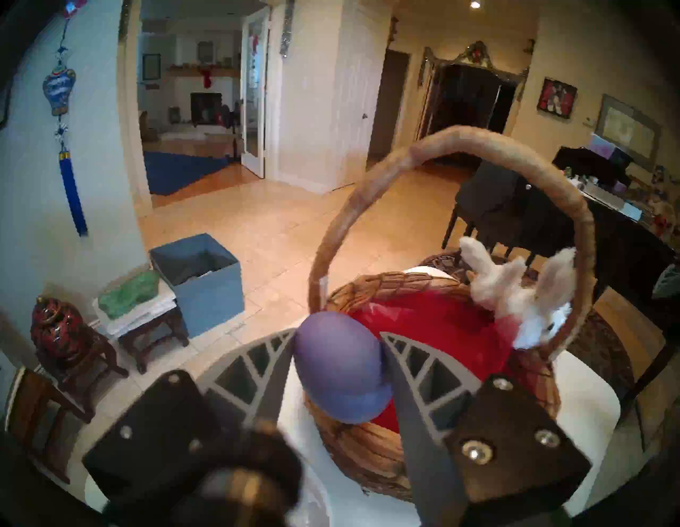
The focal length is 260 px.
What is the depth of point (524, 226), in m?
1.042
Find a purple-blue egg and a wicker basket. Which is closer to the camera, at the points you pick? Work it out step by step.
Purple-blue egg: at (338, 355), depth ≈ 11.0 cm
Wicker basket: at (367, 451), depth ≈ 14.5 cm
Comparison: 11.0 < 14.5
Closer to the camera: purple-blue egg
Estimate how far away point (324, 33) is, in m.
2.261
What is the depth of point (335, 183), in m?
3.301
